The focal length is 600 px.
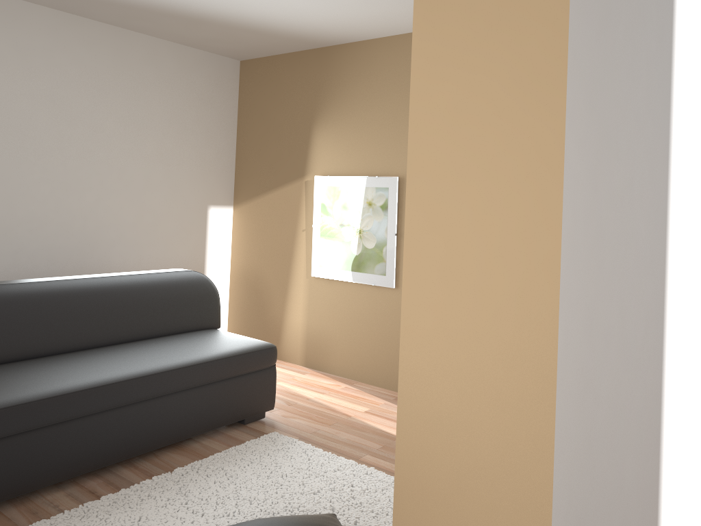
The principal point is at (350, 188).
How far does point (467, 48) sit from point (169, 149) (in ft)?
14.5

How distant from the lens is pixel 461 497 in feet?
2.91

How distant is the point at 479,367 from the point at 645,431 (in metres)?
0.60

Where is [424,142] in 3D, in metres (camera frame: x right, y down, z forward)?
(0.12, -0.07, 0.95)

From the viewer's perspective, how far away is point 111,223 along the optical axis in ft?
15.1

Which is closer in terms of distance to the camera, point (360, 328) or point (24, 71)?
point (24, 71)

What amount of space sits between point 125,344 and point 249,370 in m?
0.73

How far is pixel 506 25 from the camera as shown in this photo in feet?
2.88

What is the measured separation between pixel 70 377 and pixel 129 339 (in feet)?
2.34

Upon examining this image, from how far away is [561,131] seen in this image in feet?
2.69

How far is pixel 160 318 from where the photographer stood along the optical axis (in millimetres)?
3756

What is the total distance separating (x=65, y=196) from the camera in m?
4.32

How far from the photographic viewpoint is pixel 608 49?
38.3 inches

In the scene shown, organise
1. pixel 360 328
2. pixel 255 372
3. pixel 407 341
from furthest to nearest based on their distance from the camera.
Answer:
1. pixel 360 328
2. pixel 255 372
3. pixel 407 341

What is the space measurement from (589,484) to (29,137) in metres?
4.17

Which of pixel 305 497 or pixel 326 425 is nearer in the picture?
pixel 305 497

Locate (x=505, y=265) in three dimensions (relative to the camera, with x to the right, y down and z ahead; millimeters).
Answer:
(222, 110, 861)

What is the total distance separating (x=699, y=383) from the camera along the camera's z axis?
1.79 metres

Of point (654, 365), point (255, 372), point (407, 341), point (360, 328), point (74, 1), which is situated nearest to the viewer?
point (407, 341)

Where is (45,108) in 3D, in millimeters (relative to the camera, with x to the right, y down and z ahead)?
(-2125, -556, 4198)

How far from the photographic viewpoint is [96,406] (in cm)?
279

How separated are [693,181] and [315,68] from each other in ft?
12.2

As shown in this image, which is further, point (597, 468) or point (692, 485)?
point (692, 485)
